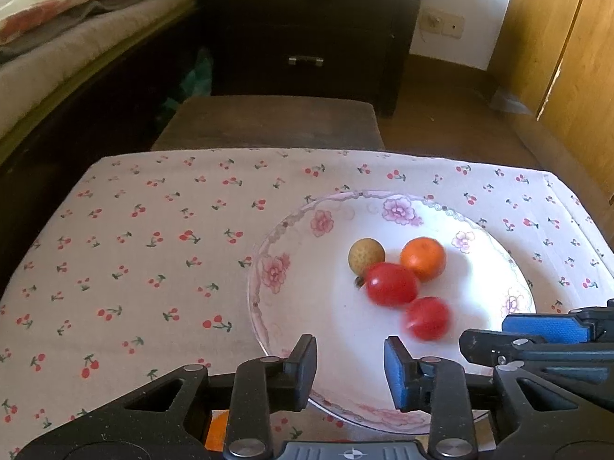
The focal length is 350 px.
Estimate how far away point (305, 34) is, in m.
0.76
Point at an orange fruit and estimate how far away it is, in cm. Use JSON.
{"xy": [422, 254], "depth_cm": 23.7}
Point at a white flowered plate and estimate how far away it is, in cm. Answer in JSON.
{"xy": [302, 290], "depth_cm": 22.7}
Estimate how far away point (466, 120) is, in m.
1.09
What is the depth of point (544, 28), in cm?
81.6
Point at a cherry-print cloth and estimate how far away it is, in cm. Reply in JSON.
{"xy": [131, 286], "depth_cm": 21.6}
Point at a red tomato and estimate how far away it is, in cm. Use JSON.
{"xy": [391, 283], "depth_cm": 22.0}
